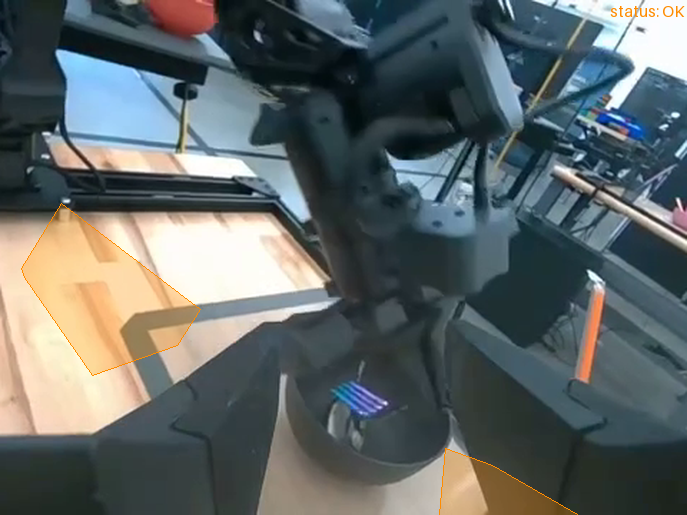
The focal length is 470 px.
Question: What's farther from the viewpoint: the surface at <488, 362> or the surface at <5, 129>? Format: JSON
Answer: {"result": "surface at <5, 129>"}

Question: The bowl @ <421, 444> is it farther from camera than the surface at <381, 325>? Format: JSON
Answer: {"result": true}

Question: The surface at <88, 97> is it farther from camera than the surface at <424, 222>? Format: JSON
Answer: {"result": true}

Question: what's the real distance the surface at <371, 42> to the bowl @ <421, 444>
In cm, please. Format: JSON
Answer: {"result_cm": 31.6}

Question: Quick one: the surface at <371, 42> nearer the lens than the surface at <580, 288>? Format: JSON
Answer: {"result": true}

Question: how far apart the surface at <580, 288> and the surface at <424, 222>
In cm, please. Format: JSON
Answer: {"result_cm": 231.9}

